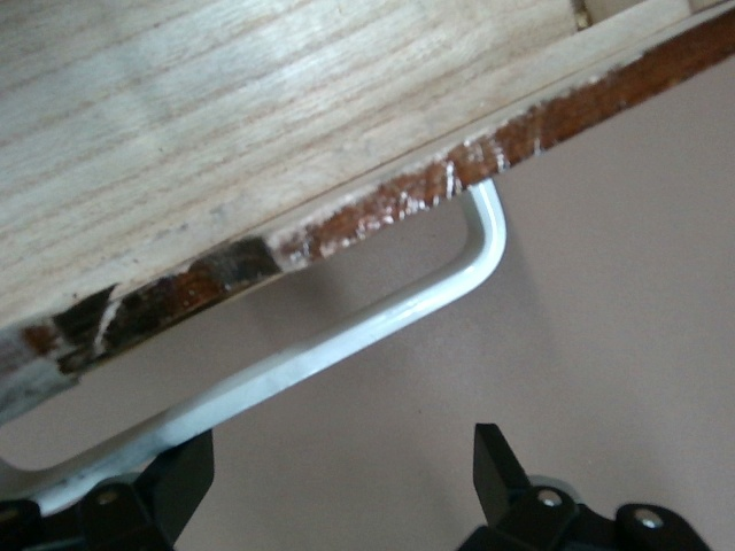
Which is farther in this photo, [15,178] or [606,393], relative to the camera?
[606,393]

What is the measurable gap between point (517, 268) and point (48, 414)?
0.970 ft

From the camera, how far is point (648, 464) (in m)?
0.326

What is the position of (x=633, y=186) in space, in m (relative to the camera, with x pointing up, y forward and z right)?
(0.063, 0.297, 0.176)

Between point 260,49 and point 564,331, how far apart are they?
255mm

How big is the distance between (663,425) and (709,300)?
97 millimetres

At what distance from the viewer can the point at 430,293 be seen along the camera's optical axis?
0.129 meters

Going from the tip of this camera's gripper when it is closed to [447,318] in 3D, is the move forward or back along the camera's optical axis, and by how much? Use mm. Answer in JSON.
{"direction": "forward", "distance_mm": 122}

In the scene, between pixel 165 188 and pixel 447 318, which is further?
pixel 447 318

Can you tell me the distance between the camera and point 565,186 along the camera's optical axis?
0.949ft

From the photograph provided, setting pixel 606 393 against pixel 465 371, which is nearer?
pixel 465 371

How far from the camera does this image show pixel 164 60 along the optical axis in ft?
0.468

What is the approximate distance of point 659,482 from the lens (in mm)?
330

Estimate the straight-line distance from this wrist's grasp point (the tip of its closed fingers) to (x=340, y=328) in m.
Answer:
0.061

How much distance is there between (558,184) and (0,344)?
0.292m

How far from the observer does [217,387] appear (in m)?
0.126

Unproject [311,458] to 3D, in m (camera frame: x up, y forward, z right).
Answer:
(-0.113, 0.282, -0.038)

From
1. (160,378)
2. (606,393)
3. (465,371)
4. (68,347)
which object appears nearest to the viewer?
(68,347)

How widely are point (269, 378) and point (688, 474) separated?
1.181 ft

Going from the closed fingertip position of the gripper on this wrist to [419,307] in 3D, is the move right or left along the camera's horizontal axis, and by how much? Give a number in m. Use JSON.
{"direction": "right", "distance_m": 0.024}

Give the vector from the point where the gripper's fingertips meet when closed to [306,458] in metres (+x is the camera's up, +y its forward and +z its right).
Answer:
(-0.051, 0.117, -0.031)

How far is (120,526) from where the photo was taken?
0.093 meters

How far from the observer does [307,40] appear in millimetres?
146

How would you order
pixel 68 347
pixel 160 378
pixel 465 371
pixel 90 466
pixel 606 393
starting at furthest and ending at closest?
pixel 606 393, pixel 465 371, pixel 160 378, pixel 90 466, pixel 68 347

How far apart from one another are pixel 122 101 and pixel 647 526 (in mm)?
186

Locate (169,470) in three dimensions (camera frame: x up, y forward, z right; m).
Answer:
(-0.051, 0.120, -0.055)

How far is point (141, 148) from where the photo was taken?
0.485 feet
